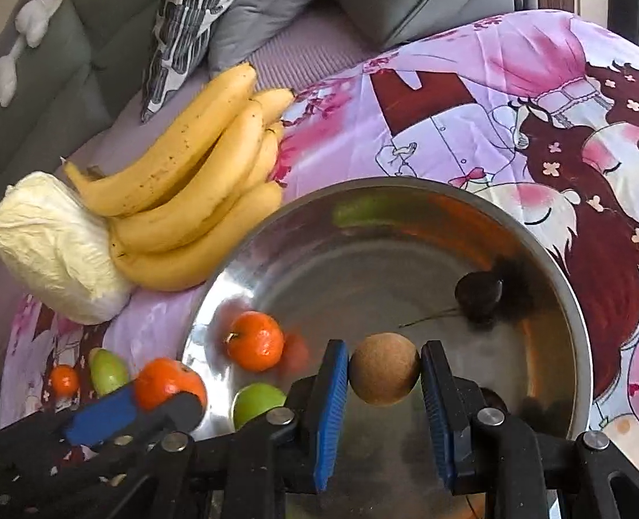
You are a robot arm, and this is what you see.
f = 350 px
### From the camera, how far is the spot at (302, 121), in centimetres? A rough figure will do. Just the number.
35

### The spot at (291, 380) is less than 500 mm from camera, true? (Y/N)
Y

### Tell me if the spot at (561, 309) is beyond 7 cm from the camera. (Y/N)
Y

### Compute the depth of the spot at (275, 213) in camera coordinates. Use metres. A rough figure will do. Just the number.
0.24

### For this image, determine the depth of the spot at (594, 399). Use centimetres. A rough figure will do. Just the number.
13

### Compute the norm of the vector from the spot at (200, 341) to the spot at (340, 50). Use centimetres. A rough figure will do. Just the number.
39

